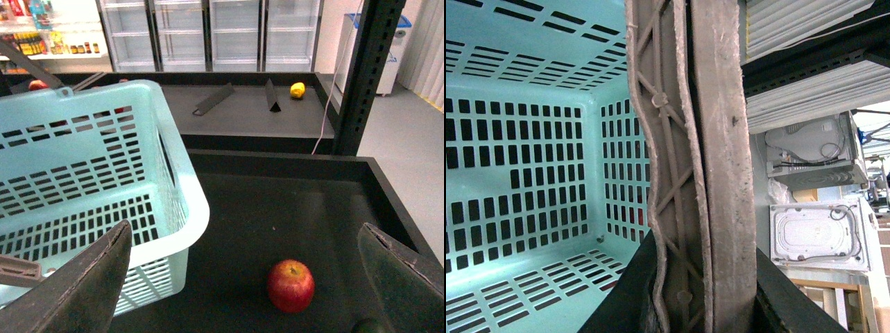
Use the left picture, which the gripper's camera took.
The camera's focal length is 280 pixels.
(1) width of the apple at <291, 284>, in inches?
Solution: 3.1 in
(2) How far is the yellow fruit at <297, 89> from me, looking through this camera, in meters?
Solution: 1.281 m
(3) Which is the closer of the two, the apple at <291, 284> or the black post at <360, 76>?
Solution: the apple
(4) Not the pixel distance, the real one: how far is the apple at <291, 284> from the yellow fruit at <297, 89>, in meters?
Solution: 1.027 m
